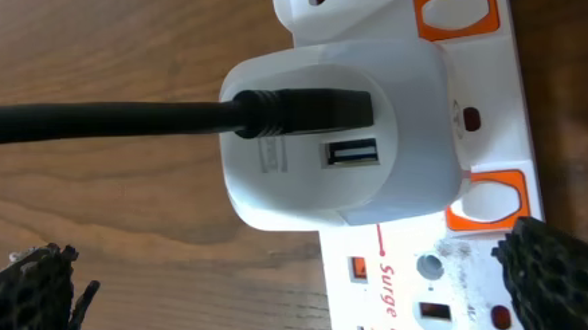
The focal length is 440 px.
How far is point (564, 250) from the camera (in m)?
0.077
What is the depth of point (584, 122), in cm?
12.5
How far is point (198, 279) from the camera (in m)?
0.211
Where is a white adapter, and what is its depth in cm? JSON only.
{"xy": [329, 160], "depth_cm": 11.0}
